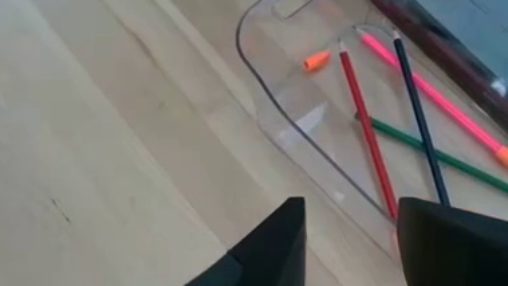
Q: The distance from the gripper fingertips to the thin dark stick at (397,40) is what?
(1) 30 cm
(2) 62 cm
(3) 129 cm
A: 1
